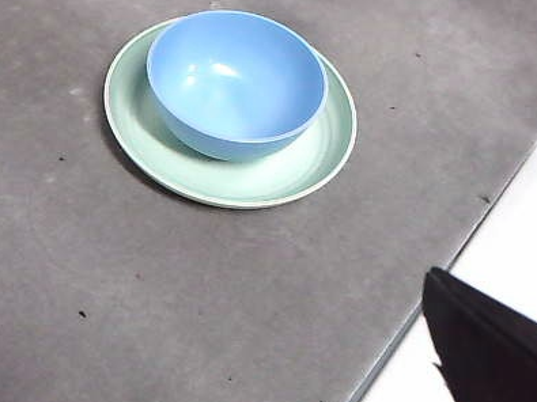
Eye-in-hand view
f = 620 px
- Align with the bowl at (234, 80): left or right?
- The answer is right.
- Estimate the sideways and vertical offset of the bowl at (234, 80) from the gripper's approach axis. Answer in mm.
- Shift 30 mm to the right and 63 mm down.
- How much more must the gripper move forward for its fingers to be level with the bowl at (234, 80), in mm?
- 398 mm or so.
